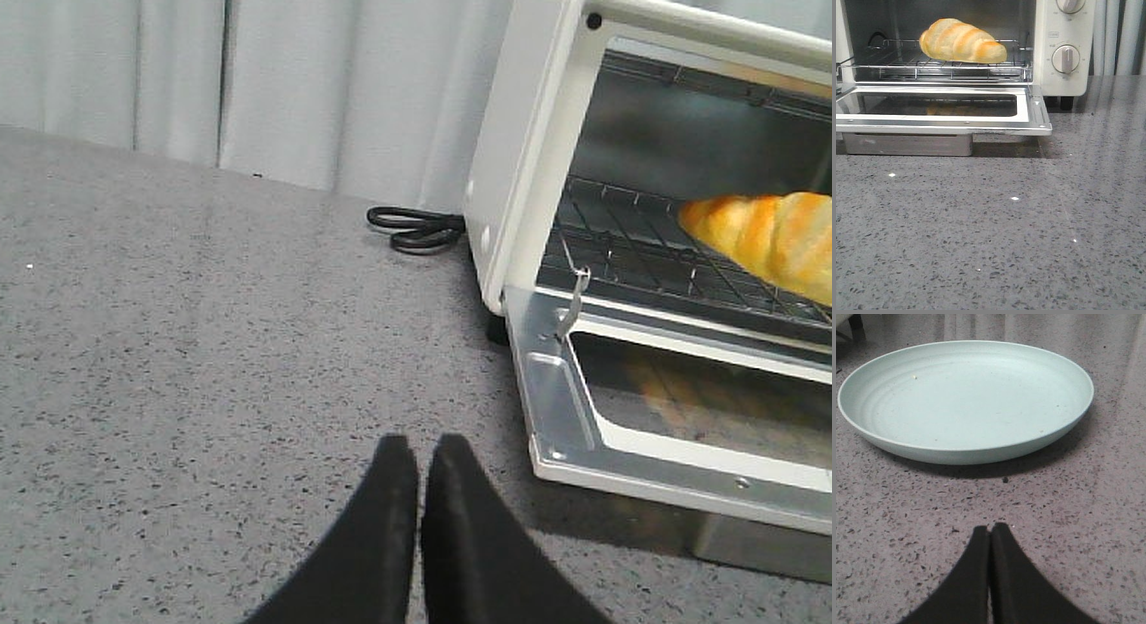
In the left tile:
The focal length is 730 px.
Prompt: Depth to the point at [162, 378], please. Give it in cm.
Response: 33.1 cm

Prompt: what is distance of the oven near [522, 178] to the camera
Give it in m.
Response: 0.385 m

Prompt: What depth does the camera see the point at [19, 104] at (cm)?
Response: 62.9 cm

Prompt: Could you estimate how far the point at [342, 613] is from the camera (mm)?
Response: 69 mm

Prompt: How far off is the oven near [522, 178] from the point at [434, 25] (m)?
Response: 0.292 m

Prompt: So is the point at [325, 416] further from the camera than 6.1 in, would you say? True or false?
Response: true

